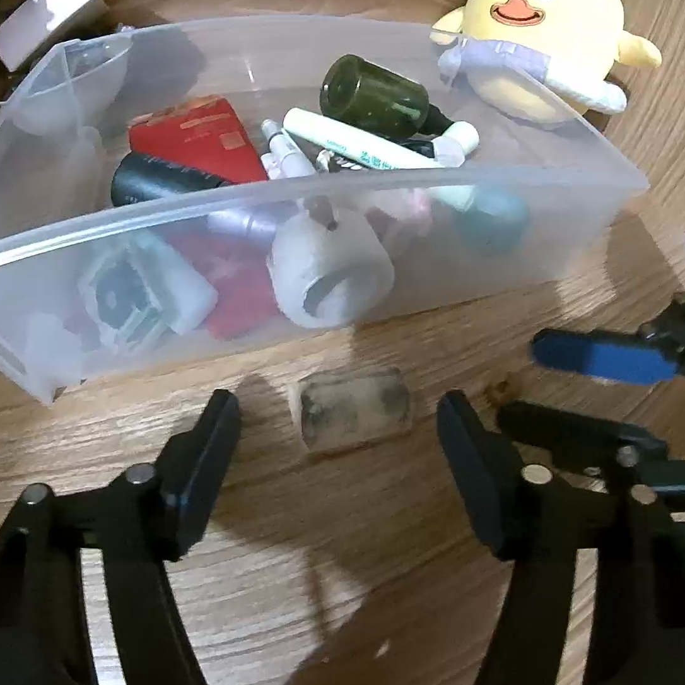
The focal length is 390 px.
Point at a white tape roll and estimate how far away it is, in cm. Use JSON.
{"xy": [334, 270], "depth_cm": 11.4}
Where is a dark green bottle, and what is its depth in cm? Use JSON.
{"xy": [378, 94], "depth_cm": 19.3}
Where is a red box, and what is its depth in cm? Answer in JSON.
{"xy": [195, 144], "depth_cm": 16.3}
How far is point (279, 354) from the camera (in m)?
0.141
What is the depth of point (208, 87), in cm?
18.9
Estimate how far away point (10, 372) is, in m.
0.090
